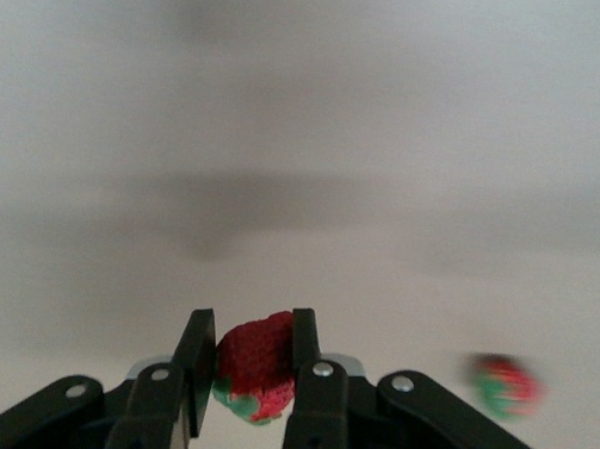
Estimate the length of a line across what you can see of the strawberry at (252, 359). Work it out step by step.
Physical size ≈ 3.2 cm
Opposite edges: (251, 322), (255, 424)
Apparent size = √((255 − 251)² + (424 − 322)²) = 102 px
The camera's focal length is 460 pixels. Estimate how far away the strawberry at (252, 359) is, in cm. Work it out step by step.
Depth = focal length × physical size ÷ apparent size = 460 × 3.2 ÷ 102 = 14.4 cm
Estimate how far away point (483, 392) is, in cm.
26.1
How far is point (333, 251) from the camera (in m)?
0.255
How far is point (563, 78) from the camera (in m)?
0.199
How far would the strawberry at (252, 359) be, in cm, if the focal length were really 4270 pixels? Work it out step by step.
Depth = focal length × physical size ÷ apparent size = 4270 × 3.2 ÷ 102 = 134.0 cm
